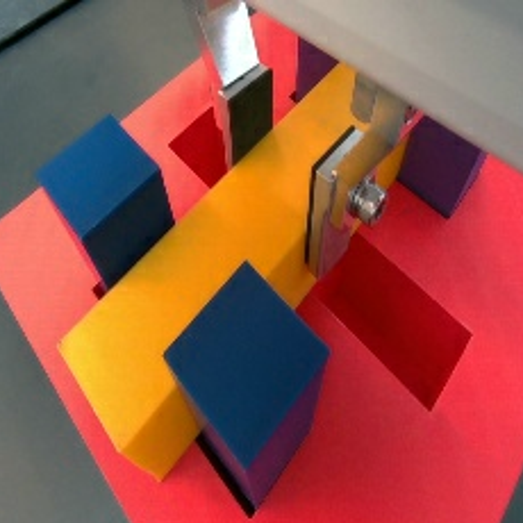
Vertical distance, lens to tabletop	0.191 m
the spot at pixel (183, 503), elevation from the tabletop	0.055 m
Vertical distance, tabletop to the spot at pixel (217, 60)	0.106 m
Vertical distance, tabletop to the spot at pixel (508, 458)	0.055 m
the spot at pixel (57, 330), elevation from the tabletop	0.054 m
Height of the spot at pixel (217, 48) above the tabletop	0.109 m
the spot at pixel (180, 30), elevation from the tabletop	0.000 m
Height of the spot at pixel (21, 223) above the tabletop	0.054 m
